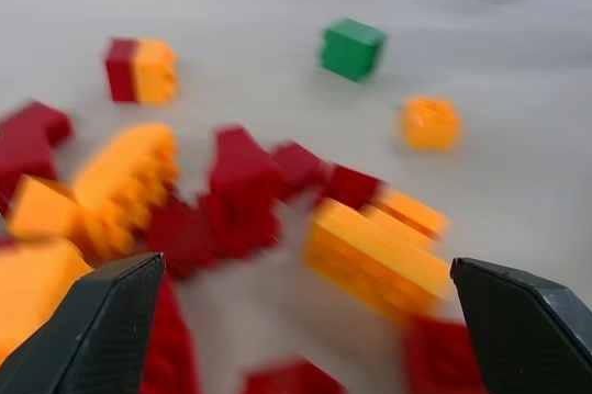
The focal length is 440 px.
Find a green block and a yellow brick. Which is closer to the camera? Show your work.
Green block: at (352, 48), depth ≈ 31.7 cm
Yellow brick: at (154, 59), depth ≈ 27.1 cm
Compare the depths: 27.1 < 31.7
Answer: yellow brick
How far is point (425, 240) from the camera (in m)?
0.185
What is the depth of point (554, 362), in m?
0.067
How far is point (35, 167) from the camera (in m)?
0.202
